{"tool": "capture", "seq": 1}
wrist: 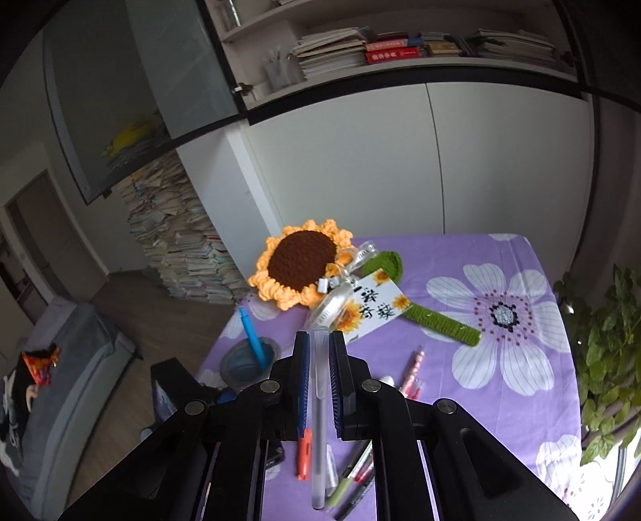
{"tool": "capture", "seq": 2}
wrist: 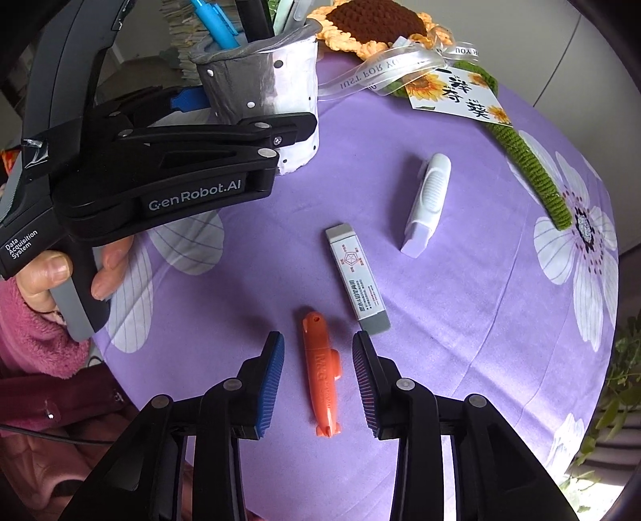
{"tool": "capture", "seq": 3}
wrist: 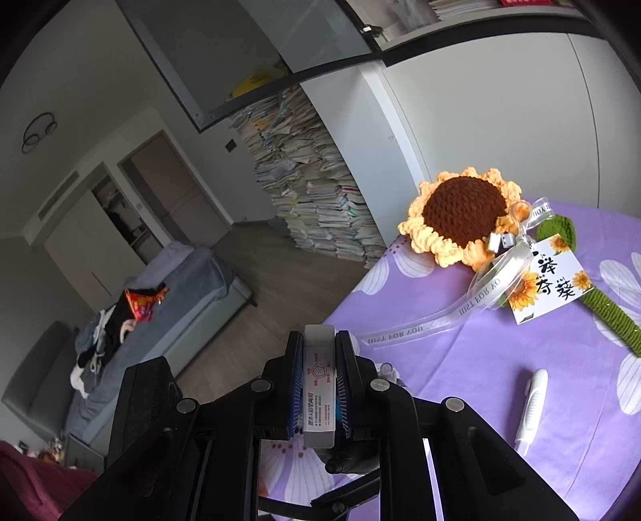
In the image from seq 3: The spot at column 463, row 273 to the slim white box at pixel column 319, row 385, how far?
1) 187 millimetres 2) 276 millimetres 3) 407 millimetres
2)
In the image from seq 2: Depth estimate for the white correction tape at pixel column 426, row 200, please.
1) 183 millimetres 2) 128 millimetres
2)
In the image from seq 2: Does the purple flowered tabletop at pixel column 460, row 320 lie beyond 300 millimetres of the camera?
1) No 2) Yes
1)
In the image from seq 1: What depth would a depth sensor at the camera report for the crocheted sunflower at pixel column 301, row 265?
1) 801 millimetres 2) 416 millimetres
2)
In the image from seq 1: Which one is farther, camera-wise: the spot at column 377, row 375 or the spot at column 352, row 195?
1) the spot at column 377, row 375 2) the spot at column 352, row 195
2)
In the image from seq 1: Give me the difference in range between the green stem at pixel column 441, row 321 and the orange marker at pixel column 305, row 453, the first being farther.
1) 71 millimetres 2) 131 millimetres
1)
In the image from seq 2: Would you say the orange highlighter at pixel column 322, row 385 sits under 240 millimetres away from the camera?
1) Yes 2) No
1)
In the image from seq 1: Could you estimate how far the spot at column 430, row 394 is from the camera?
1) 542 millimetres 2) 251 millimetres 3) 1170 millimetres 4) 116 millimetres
2)
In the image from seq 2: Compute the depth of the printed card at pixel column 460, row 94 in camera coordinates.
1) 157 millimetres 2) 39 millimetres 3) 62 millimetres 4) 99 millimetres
1)
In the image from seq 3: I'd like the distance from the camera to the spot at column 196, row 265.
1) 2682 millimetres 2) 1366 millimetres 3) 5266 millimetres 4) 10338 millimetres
2)
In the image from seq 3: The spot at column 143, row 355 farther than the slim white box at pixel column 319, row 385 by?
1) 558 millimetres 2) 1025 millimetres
2)
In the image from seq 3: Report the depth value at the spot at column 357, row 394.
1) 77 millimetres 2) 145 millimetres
1)
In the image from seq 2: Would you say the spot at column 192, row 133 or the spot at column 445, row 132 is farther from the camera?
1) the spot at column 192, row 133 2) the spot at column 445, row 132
2)
